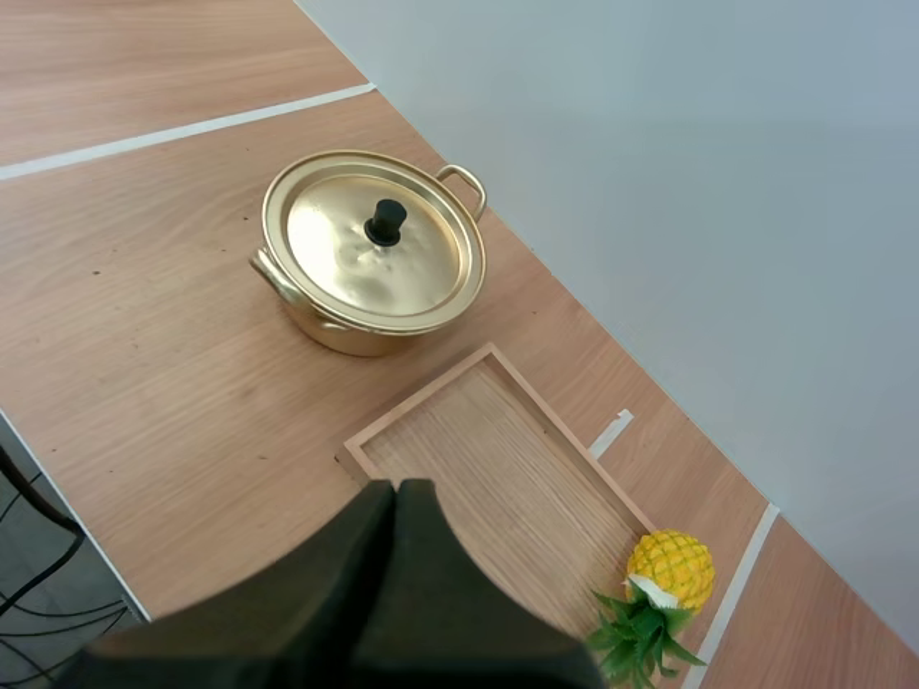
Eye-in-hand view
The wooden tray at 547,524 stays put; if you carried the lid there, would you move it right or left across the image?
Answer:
Right.
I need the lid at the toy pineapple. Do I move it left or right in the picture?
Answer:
Right.
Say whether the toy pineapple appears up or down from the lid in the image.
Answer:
Down.
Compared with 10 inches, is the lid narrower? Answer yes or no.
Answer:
Yes.
